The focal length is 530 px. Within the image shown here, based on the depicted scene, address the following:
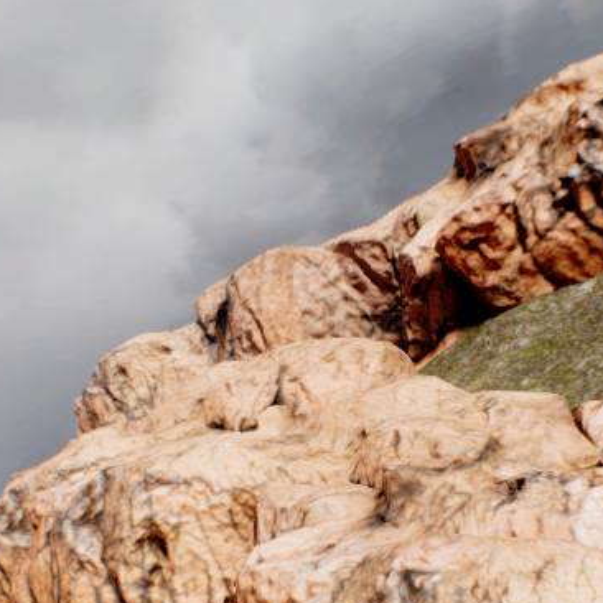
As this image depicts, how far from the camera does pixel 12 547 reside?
44173 millimetres

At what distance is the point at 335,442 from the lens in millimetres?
39488

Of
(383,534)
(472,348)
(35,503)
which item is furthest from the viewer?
(472,348)

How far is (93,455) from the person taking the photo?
4896 centimetres

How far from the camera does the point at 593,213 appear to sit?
4532cm

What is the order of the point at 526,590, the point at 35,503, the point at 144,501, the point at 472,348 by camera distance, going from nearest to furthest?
the point at 526,590
the point at 144,501
the point at 35,503
the point at 472,348

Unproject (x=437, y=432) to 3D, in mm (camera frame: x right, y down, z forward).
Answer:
(8174, 7954, 30219)

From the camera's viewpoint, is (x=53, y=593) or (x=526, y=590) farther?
(x=53, y=593)

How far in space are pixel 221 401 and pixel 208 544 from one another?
2140 cm

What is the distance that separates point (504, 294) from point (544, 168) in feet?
38.9

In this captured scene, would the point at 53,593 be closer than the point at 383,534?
No

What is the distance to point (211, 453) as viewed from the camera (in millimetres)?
36164

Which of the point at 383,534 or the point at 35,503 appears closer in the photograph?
the point at 383,534

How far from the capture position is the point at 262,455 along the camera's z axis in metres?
36.6

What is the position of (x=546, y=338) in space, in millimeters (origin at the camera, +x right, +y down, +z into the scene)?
(20162, 3201, 41906)

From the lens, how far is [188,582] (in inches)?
1223

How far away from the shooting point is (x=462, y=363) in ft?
161

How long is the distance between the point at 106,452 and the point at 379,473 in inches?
1195

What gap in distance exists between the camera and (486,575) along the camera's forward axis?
1421cm

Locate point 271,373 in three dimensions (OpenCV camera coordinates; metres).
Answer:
(-2.95, 7.50, 52.66)

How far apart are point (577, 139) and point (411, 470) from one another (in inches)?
1408

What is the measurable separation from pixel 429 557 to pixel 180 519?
68.5 feet

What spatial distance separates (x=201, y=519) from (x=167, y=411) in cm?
3058
